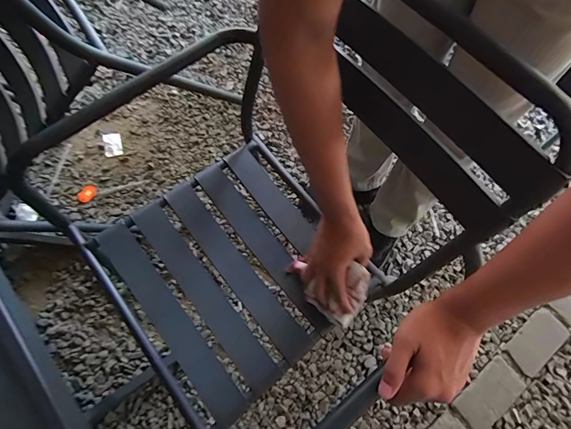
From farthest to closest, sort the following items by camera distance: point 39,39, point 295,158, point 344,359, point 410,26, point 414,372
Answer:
1. point 295,158
2. point 344,359
3. point 410,26
4. point 39,39
5. point 414,372

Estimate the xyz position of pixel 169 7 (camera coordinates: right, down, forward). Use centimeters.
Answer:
(-47.6, -84.7, 142.6)

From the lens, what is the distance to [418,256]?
3.722 ft

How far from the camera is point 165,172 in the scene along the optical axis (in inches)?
46.19

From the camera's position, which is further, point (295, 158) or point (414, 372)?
point (295, 158)

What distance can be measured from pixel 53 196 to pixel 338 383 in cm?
103.8

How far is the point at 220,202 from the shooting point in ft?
2.296

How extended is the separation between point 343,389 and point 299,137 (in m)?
0.783

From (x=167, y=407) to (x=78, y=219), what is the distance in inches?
25.09

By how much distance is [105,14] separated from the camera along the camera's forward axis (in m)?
1.380

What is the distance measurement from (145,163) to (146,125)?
146mm

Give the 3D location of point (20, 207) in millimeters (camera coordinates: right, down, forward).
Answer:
(-790, -21, 1040)

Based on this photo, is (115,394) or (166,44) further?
(166,44)

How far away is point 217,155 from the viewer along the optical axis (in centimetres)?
120.4

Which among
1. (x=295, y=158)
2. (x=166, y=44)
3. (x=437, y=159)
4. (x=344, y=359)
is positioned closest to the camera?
(x=437, y=159)

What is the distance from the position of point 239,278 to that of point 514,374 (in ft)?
2.950

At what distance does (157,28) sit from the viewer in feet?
4.525

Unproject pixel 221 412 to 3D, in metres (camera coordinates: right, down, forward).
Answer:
(-0.101, 0.315, 0.554)

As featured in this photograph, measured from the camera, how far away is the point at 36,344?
945 mm

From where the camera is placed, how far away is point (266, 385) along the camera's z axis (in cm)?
57.8

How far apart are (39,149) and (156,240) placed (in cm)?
24.5

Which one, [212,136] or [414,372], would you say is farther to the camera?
[212,136]

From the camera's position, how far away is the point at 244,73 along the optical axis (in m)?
1.328
